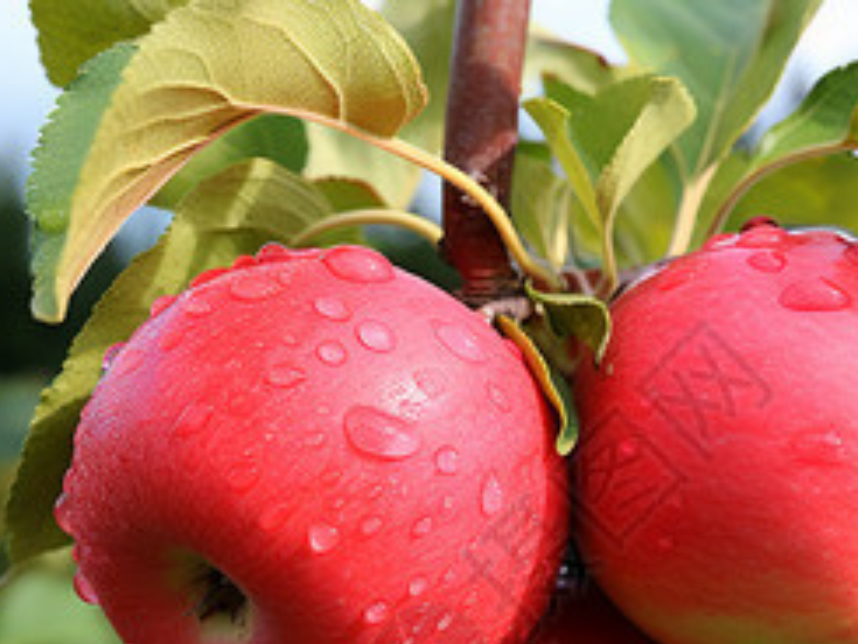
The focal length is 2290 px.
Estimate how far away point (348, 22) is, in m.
0.350
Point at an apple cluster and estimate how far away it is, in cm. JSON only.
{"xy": [527, 565], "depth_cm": 35.6}
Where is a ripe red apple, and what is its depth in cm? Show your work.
Position in the image: (316, 498)
Opposite edges: (103, 379), (537, 617)
Size in the image = sqrt((537 - 103)^2 + (617 - 379)^2) = 495 px
Actual size: about 7.4 cm
Depth = focal length * actual size / size in the image = 2290 * 7.4 / 495 = 34.2 cm
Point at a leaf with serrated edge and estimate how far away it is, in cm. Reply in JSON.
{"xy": [127, 306], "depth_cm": 38.0}
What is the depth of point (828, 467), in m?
0.349
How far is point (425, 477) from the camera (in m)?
0.342
